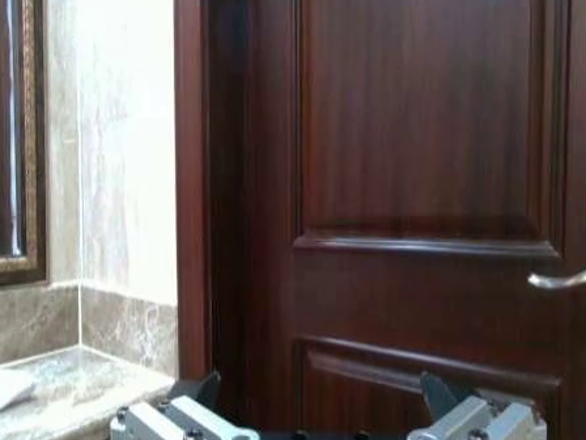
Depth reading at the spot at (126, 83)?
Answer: About 0.977 metres.
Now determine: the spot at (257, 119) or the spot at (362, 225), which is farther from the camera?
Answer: The spot at (257, 119).
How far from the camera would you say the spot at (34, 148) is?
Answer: About 0.955 metres.
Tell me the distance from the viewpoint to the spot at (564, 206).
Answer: About 0.553 metres.
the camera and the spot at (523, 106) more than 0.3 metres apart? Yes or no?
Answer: Yes.
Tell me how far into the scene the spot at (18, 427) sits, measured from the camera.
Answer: About 0.660 metres.
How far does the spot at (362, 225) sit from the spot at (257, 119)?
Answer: About 0.279 metres.
